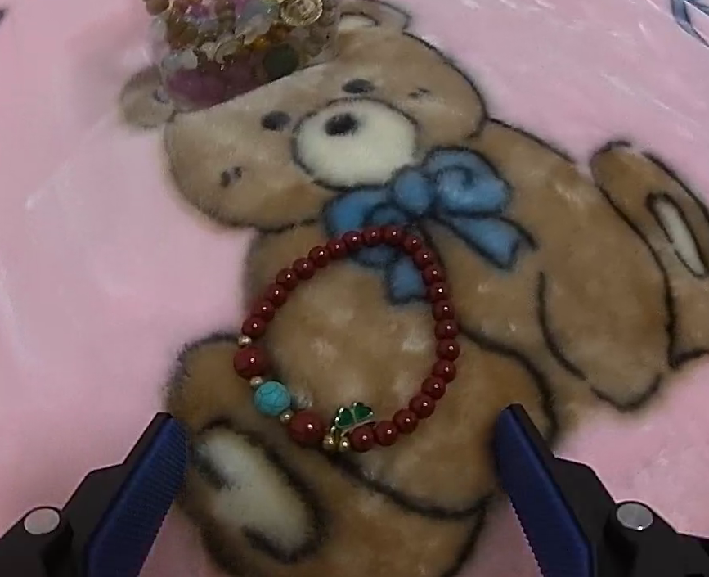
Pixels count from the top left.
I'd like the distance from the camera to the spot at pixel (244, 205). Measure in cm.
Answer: Roughly 14.7 centimeters
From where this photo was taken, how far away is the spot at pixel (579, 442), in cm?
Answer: Roughly 11.4 centimeters
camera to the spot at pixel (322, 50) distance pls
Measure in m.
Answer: Roughly 0.190 meters
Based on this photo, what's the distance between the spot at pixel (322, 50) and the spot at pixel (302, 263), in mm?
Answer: Roughly 107 millimeters
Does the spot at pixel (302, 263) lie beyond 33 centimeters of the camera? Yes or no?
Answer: No
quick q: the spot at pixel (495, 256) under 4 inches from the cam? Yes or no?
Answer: No
